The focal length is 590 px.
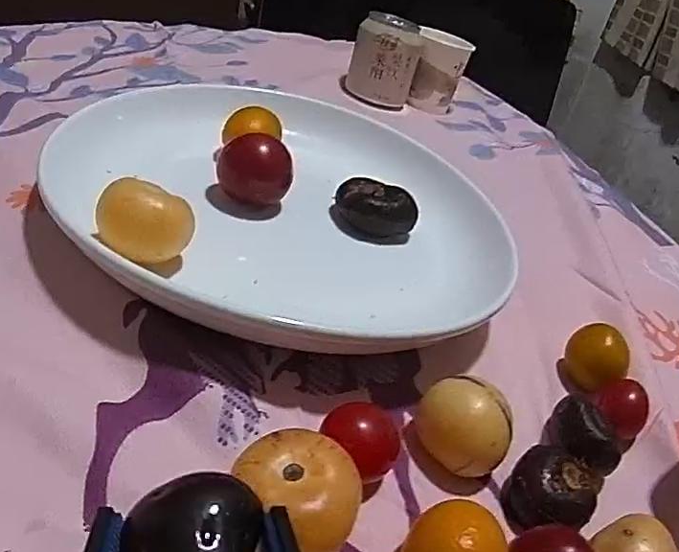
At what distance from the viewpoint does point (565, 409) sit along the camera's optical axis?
0.808ft

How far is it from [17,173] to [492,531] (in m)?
0.299

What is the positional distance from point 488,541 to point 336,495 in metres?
0.051

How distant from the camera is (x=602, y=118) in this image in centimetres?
170.5

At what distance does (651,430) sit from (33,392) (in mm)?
293

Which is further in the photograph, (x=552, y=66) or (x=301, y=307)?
(x=552, y=66)

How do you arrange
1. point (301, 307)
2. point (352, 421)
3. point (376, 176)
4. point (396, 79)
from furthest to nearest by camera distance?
point (396, 79), point (376, 176), point (301, 307), point (352, 421)

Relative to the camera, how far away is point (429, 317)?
284 millimetres

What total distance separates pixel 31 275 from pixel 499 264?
0.232m

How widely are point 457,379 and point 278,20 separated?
1.272 meters

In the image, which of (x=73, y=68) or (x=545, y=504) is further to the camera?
(x=73, y=68)

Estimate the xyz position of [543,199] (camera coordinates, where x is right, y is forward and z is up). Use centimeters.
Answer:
(18.2, 49.9, 7.1)

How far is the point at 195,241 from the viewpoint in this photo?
11.07 inches

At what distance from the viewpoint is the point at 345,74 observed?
64.6 centimetres

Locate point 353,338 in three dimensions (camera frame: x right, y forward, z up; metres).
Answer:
(0.005, 0.214, -0.022)

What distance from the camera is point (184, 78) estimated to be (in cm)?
49.5

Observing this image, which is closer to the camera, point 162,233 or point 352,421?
point 352,421

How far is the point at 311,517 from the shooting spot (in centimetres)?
15.8

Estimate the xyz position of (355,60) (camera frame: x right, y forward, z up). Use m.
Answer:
(0.026, 0.574, 0.218)

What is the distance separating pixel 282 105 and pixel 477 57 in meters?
1.379

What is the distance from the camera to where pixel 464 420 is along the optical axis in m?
0.212

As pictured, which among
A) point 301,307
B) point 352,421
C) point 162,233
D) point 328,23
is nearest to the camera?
point 352,421

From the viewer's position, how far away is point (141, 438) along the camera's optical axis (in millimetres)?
188
